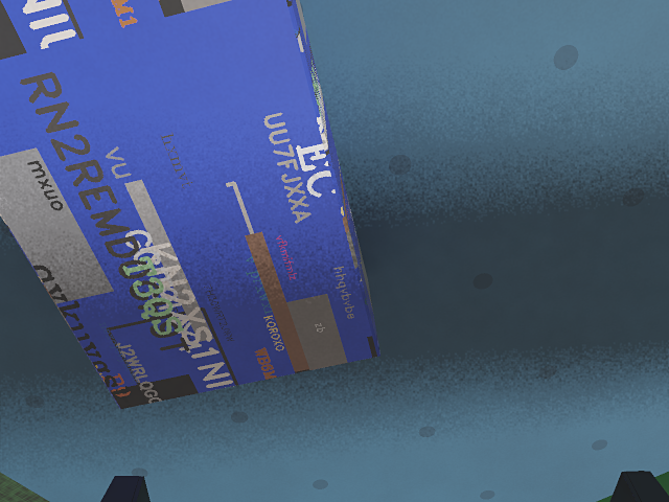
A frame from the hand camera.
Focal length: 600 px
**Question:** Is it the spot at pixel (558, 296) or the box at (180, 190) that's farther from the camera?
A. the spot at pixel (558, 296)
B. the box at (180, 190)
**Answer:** A.

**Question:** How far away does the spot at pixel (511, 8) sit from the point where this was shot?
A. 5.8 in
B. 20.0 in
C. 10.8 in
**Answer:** A.

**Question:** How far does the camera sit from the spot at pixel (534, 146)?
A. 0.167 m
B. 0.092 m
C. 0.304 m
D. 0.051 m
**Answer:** A.

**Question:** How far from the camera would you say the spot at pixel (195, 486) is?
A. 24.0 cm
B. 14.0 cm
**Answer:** A.

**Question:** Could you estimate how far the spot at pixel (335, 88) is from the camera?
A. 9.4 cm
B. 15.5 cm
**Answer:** B.

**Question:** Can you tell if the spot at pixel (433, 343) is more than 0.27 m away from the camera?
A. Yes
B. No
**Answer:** B.

